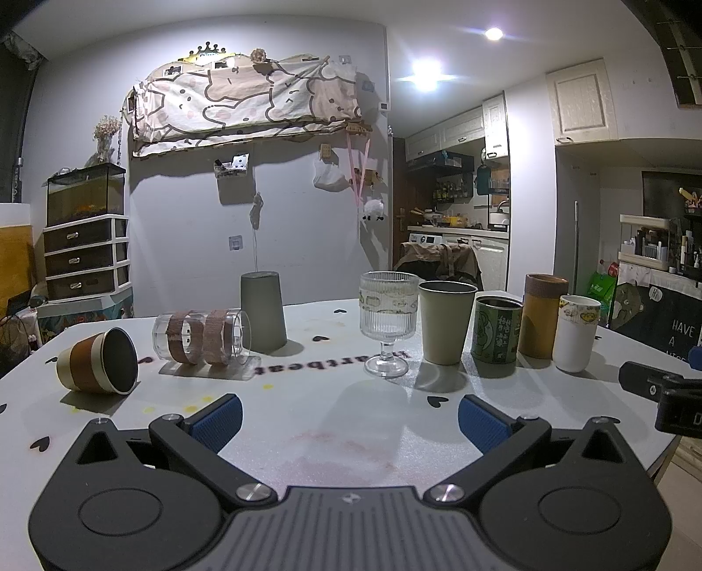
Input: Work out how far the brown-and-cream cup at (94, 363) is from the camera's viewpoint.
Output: Looks like 286 millimetres.
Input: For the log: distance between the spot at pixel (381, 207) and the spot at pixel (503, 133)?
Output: They're about 1360 millimetres apart.
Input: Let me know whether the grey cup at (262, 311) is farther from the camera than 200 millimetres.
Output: Yes.
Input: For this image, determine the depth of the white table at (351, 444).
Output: That's 273 millimetres.
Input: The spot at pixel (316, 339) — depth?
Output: About 529 millimetres.
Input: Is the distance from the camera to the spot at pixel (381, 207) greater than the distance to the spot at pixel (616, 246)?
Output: No.
